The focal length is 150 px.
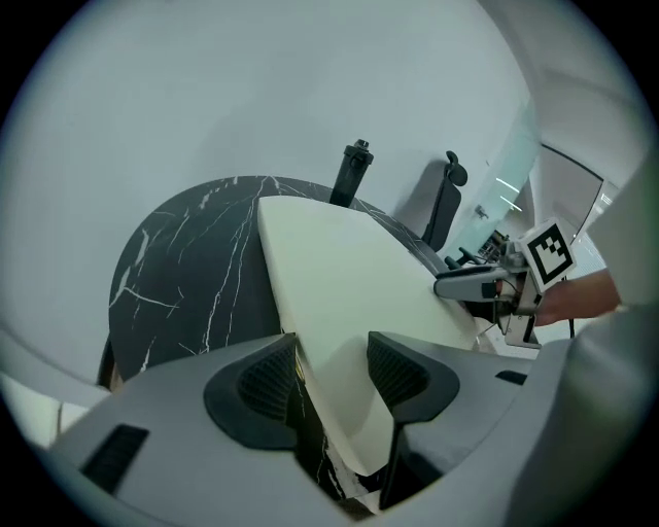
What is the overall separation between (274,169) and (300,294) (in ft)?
2.677

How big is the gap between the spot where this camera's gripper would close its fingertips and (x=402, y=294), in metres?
0.074

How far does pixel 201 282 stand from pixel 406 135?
112.4 cm

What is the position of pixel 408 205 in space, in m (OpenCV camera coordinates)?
(0.585, -0.418, 1.067)

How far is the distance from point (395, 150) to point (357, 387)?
1.077m

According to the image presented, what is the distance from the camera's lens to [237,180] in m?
0.427

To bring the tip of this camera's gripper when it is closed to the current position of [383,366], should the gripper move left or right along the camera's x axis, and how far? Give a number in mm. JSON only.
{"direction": "right", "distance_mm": 22}

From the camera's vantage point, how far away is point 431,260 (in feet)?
1.477

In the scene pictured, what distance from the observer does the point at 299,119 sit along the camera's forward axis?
1.900 feet

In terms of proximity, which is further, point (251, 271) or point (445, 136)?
point (445, 136)

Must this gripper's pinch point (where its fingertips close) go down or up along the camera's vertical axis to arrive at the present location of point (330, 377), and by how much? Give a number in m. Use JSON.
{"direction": "down", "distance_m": 0.018}

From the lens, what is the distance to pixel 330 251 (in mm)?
151

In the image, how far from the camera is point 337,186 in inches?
18.23

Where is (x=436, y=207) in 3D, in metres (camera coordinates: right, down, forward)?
(0.623, -0.316, 0.791)

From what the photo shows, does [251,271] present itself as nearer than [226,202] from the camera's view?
Yes

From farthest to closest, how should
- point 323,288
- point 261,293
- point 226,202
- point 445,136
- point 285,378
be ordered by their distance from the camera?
point 445,136 > point 226,202 > point 261,293 > point 323,288 > point 285,378

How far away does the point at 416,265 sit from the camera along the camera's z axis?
7.83 inches

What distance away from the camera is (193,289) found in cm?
14.7

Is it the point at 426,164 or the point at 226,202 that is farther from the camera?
the point at 426,164

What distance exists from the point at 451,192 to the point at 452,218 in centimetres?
26.6

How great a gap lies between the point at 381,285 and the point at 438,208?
0.930 m

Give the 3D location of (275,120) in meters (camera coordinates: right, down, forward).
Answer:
(-0.257, -0.652, 0.556)

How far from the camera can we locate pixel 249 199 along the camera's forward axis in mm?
353

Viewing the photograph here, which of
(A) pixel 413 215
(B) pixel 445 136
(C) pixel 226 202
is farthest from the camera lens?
(A) pixel 413 215

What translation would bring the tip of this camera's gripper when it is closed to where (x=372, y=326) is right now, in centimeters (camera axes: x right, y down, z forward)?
(2.4, -0.2, 0.4)

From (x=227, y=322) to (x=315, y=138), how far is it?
0.852 m

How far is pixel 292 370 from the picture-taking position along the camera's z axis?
84 millimetres
